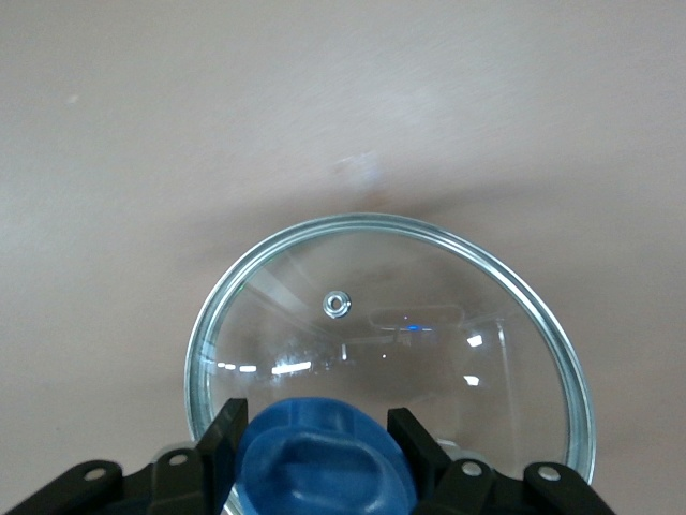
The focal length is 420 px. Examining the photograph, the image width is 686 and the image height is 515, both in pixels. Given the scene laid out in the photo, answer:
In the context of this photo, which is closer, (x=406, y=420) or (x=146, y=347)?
(x=406, y=420)

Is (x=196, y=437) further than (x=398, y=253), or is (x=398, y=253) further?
(x=398, y=253)

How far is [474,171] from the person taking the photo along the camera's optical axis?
0.211 metres

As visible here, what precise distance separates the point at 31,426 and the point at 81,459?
0.039 metres

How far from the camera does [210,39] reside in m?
0.206

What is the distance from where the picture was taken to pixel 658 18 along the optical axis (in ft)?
0.620

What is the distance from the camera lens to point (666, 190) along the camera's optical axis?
0.678 ft

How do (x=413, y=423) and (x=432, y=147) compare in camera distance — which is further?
(x=432, y=147)

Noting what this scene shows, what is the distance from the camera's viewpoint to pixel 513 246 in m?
0.219

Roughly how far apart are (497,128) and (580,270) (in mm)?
88

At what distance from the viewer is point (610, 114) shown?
0.200 metres

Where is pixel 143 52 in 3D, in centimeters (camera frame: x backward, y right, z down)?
(-21.0, -10.4, -10.7)

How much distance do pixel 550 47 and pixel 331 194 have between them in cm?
12.6

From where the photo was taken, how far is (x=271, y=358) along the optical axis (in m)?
0.230

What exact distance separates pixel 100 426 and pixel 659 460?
1.135 ft

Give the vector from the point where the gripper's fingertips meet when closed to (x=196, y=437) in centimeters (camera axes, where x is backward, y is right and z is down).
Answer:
(-2.7, -5.9, 1.9)

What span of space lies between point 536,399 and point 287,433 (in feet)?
0.496

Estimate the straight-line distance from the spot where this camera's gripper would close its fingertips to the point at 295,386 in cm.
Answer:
6.8

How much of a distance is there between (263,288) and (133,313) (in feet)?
0.281

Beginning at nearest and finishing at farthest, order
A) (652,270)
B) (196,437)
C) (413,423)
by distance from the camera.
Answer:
(413,423)
(196,437)
(652,270)

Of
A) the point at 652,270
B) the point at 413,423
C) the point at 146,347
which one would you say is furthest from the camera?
the point at 146,347

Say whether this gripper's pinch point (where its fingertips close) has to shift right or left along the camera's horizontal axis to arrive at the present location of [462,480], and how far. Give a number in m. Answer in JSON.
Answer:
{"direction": "right", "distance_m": 0.040}

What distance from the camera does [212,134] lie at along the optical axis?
0.217 m

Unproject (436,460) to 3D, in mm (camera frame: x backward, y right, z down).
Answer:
(-112, 24, 54)

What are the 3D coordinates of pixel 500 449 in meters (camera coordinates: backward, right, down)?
(-0.228, 0.085, 0.103)

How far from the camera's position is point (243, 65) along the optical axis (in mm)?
207

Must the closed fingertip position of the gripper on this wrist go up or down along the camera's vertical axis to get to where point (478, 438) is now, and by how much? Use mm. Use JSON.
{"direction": "down", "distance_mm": 35}
